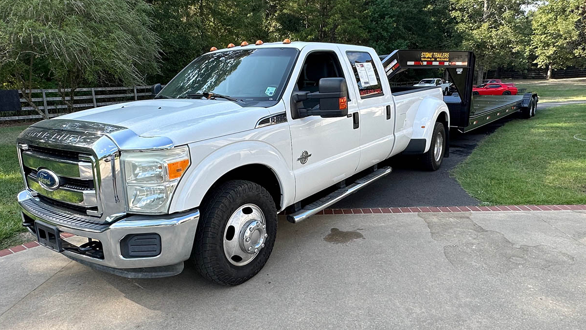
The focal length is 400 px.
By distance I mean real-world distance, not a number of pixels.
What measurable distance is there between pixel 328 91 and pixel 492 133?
389 inches

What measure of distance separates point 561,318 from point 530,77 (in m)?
60.8

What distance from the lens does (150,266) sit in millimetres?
2898

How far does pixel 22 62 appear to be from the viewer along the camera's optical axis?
377 inches

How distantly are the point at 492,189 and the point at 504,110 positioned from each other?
6.78 meters

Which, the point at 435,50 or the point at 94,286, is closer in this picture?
the point at 94,286

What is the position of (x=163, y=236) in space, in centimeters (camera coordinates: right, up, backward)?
(-91, -50, -279)

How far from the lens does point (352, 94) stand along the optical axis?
4.64 m

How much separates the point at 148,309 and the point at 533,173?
6432 mm

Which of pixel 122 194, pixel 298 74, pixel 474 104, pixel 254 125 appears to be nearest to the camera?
pixel 122 194

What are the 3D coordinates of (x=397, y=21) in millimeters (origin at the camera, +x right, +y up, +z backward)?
(8499, 11745, -32816)

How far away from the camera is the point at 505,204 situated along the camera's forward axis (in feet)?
17.8

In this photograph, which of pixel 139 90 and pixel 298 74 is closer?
pixel 298 74

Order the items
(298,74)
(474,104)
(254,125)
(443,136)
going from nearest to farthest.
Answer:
(254,125) < (298,74) < (443,136) < (474,104)

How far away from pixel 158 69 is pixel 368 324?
51.0 feet

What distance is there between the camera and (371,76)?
519 cm

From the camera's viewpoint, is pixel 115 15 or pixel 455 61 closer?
pixel 455 61

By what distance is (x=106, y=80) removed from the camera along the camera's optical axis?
57.2ft

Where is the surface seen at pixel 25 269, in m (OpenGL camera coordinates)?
(-2.58, -1.00, -3.84)

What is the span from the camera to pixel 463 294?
3.28 metres

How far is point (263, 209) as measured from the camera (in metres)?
3.53

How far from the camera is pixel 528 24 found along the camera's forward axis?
108 feet

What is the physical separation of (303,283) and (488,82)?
106 ft
